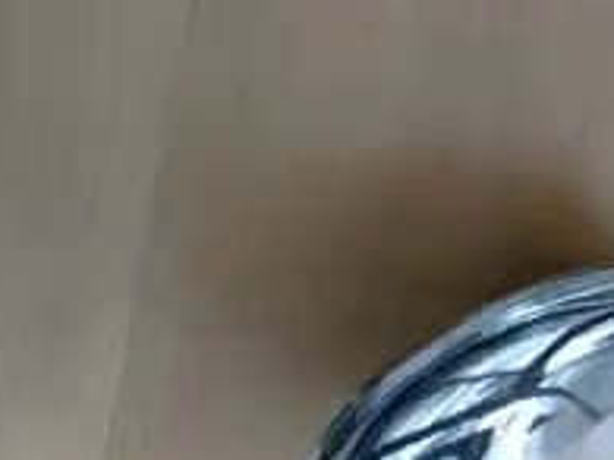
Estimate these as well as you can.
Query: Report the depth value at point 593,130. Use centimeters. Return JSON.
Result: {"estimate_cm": 12.8}
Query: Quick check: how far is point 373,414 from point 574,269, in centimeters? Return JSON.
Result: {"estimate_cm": 3.4}
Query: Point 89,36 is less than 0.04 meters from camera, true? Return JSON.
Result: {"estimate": false}
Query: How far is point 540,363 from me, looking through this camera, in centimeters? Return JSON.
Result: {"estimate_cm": 13.5}
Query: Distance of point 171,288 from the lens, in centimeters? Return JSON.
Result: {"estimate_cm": 12.1}
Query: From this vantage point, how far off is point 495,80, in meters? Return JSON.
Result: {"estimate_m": 0.119}
